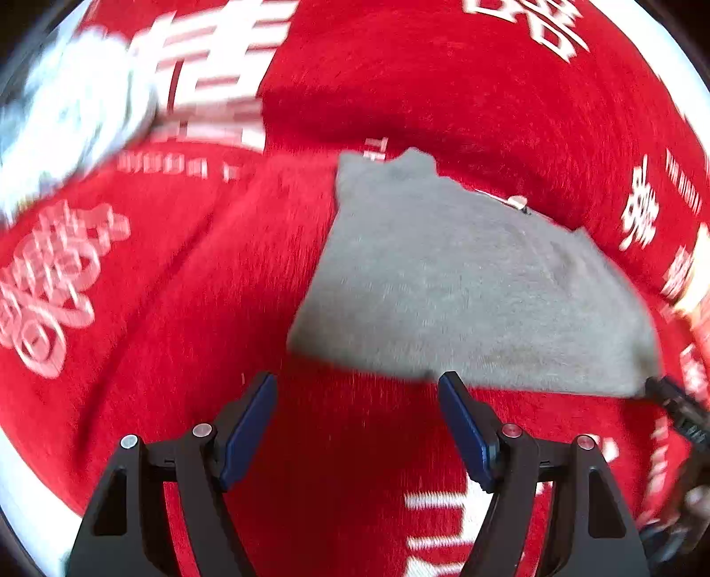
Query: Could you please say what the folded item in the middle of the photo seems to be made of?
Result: It seems to be made of soft fabric.
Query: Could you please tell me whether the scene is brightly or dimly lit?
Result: The scene is brightly lit.
Query: For this image, is the red sofa cover at [222, 275] less than 8 cm away from the camera? Yes or no?
Result: No
Query: Distance, the red sofa cover at [222, 275] to pixel [189, 107]? Use cm. Digits only.
Result: 36.7
Query: I'd like the distance from the camera to pixel [201, 460]. Use cm. Digits only.
Result: 5.7
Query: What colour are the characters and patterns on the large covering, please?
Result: White
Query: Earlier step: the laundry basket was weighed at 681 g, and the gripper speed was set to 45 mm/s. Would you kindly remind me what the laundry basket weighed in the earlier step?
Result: The laundry basket weighed 681 g.
Query: How far is pixel [162, 387] from me, looking through this camera? Use cm. Digits only.
Result: 11.8
